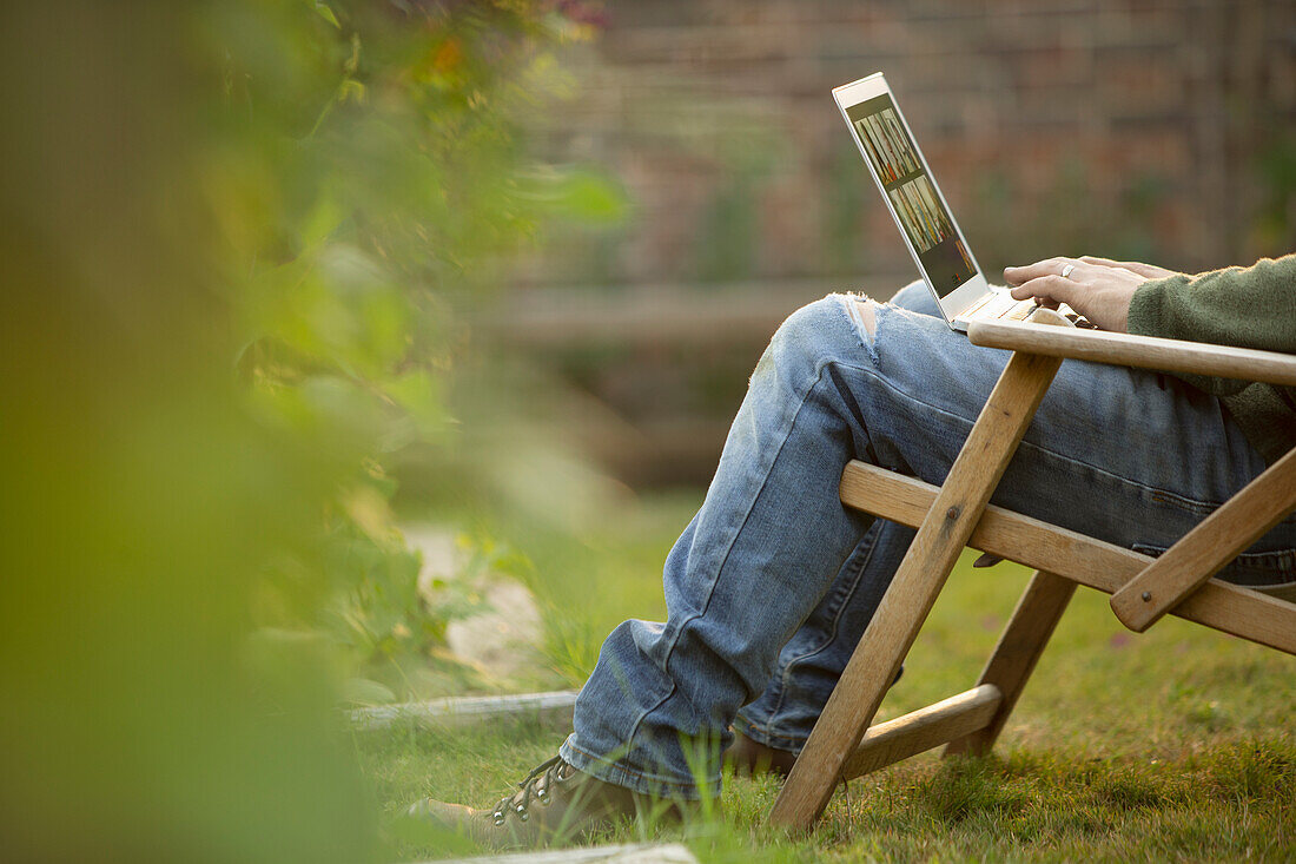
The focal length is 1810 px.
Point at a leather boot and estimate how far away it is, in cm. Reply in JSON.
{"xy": [547, 809], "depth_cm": 159.9}
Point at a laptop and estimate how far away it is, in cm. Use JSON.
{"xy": [928, 213], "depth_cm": 185.1}
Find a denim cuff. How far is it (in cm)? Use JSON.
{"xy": [635, 776], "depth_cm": 158.2}
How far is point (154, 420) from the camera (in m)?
0.795
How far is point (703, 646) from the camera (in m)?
1.587
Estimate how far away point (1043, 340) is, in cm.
149.3
